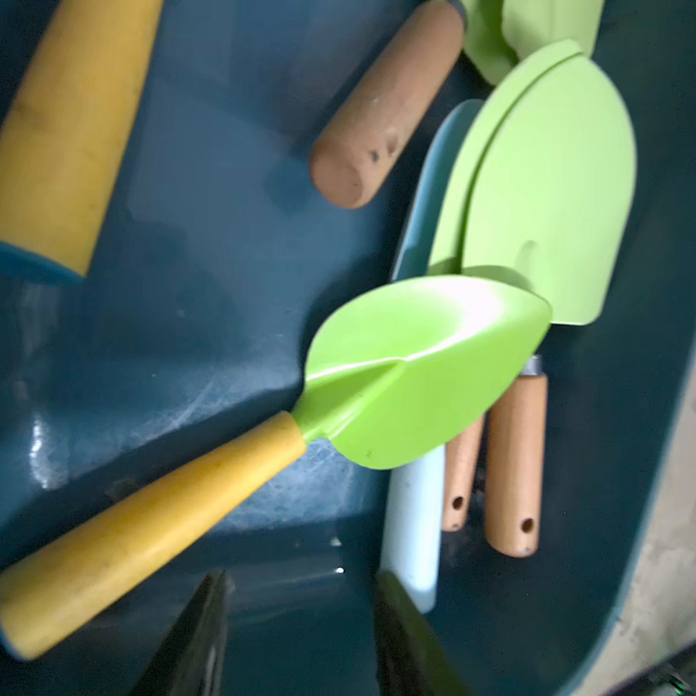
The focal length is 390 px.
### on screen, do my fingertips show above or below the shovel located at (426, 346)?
The fingertips appear below the shovel located at (426, 346) in the photo.

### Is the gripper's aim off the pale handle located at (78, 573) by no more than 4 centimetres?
no

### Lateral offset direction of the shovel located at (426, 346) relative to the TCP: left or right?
My answer: right.

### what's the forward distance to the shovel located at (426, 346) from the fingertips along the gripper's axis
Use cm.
Around 7.7 centimetres to go.

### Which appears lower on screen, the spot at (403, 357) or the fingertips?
In the photo, the fingertips appear lower than the spot at (403, 357).

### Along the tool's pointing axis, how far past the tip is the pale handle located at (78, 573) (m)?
0.014 metres along the approach axis.

